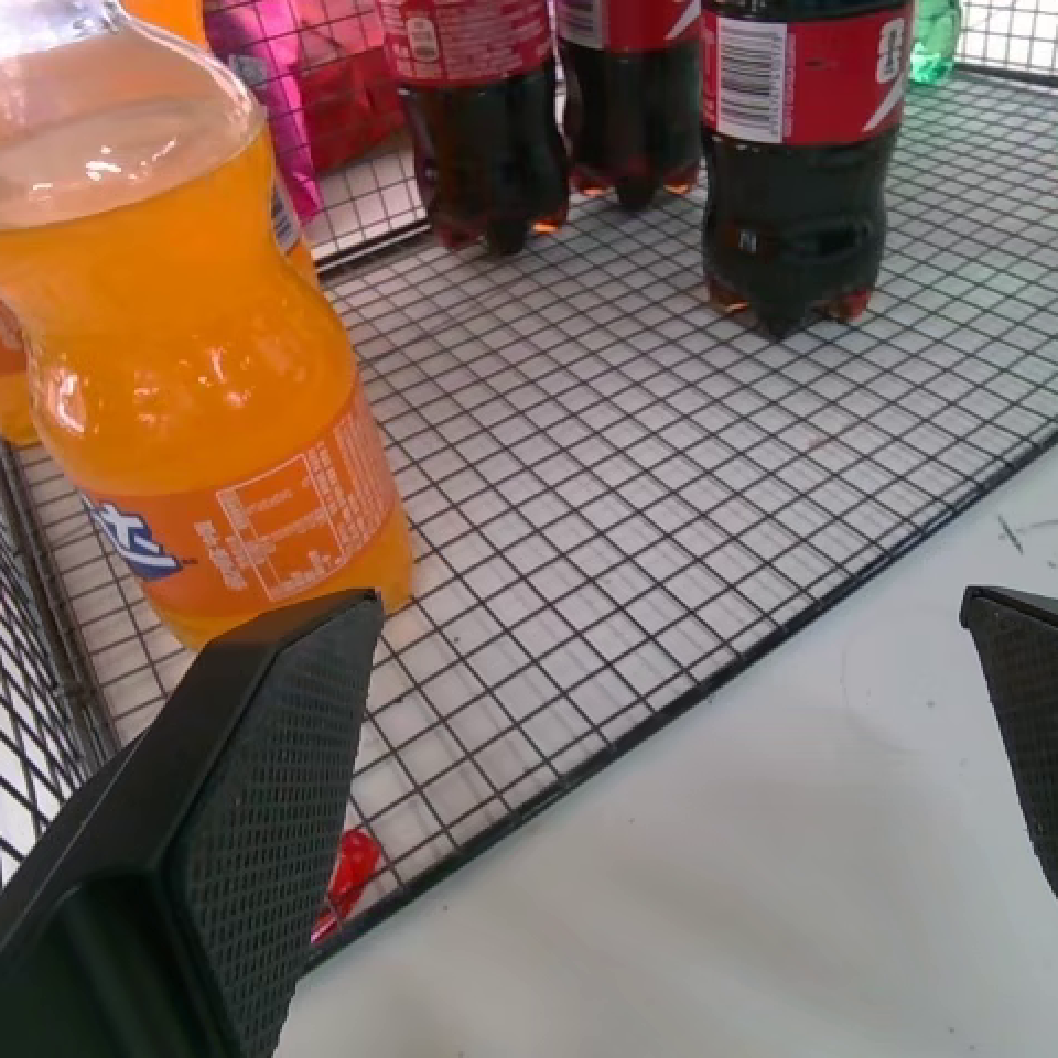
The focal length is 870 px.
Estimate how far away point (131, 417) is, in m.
0.153
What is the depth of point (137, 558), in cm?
17.4
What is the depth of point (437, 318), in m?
0.323
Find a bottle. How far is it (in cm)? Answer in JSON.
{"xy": [805, 76], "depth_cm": 23.2}
